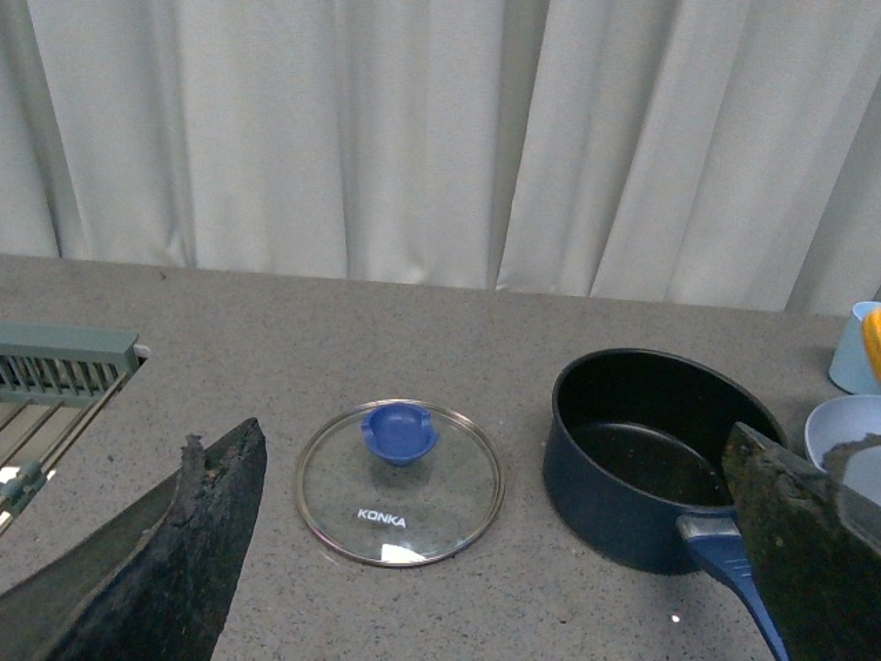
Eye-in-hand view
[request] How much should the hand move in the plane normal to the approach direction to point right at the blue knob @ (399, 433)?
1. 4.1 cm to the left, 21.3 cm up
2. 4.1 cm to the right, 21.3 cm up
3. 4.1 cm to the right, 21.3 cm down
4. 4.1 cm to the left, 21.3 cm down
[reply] 4. 4.1 cm to the left, 21.3 cm down
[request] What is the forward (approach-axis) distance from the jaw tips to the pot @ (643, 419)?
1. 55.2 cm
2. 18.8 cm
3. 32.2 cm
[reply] 3. 32.2 cm
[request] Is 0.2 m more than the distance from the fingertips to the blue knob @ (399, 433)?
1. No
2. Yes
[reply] 1. No
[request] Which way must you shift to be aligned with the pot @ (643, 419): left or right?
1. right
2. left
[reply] 1. right
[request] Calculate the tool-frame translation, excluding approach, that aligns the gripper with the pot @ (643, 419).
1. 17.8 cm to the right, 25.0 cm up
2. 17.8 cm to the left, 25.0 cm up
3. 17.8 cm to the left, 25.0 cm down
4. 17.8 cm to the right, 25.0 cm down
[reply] 4. 17.8 cm to the right, 25.0 cm down
